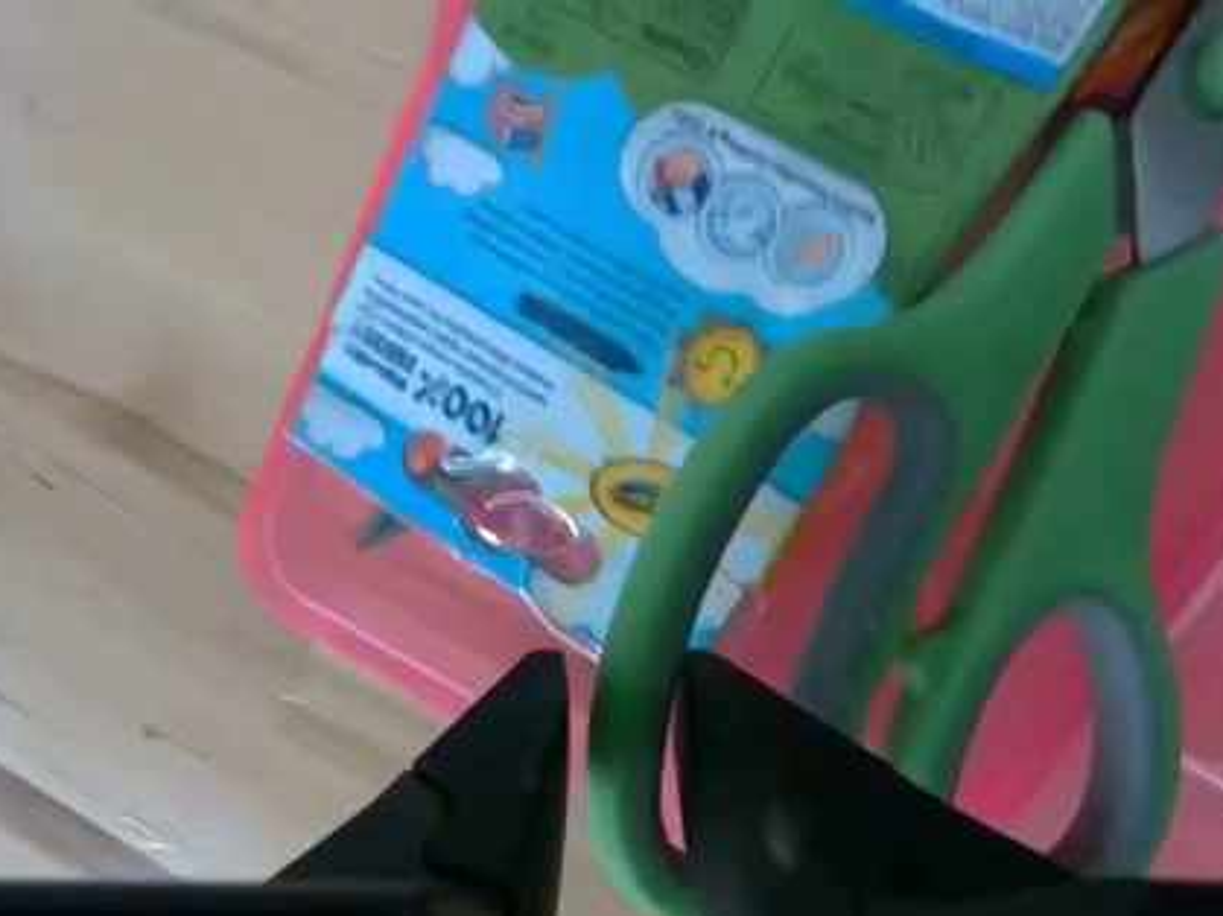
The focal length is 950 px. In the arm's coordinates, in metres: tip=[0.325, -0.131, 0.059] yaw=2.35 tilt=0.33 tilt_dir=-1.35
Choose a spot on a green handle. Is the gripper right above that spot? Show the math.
Green handle: pixel (961, 351)
Where the gripper would land: (636, 697)
Gap right in the image ≈ 0.034 m
Gap up in the image ≈ 0.040 m
Image right, in the arm's axes = (cos(yaw), sin(yaw)) = (cos(2.35), sin(2.35)) = (-0.703, 0.711)
Image up, in the arm's axes = (-sin(yaw), cos(yaw)) = (-0.711, -0.703)
Move = gap right × image right + gap up × image up = 0.034 × (-0.703, 0.711) + 0.040 × (-0.711, -0.703) = (-0.052, -0.004) m
New position = tip + move = (0.325, -0.131) + (-0.052, -0.004) = (0.273, -0.135) m
Distance to move = √((-0.052)² + (-0.004)²) = 0.052 m
Lined up (within 0.02 m)? 0.052 ≥ 0.02, so no
